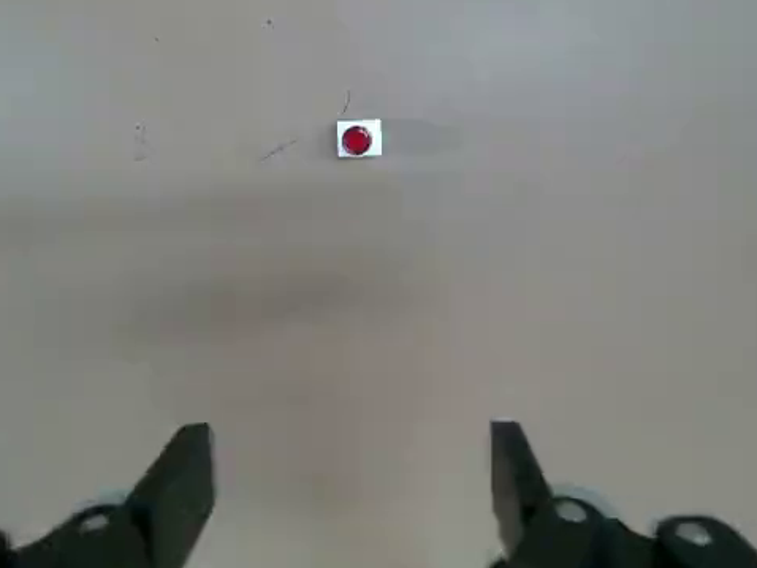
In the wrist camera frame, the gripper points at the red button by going up.
